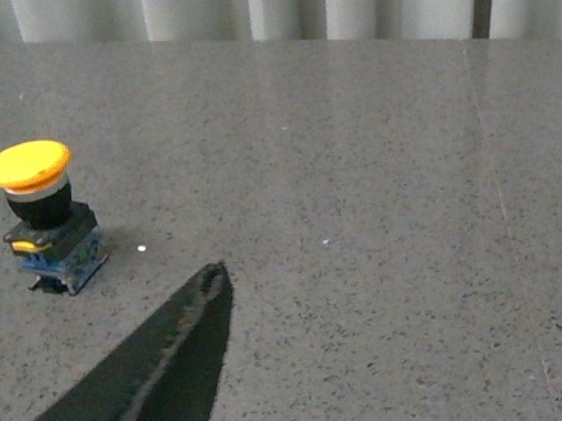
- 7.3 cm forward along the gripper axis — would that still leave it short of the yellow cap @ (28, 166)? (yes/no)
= Yes
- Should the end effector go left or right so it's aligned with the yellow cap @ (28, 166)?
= left
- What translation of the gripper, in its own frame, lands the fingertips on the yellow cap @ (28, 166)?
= 17.4 cm left, 8.7 cm down, 17.1 cm forward
